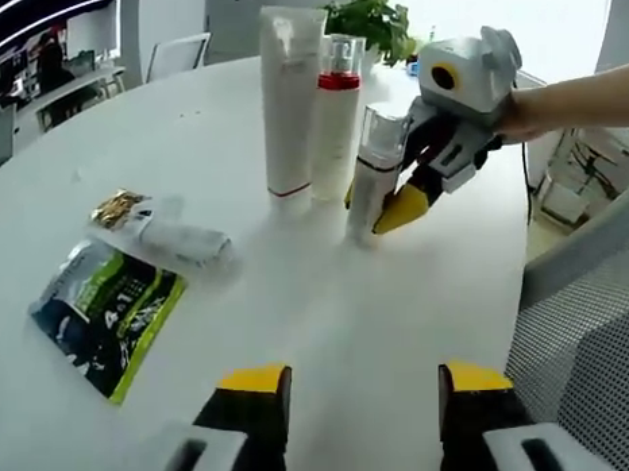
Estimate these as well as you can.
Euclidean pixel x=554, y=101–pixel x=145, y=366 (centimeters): 41
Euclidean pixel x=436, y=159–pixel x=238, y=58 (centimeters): 345
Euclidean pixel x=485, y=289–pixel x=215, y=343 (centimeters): 22
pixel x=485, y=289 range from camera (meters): 0.22
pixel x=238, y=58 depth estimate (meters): 2.82
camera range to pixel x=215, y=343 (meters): 0.18
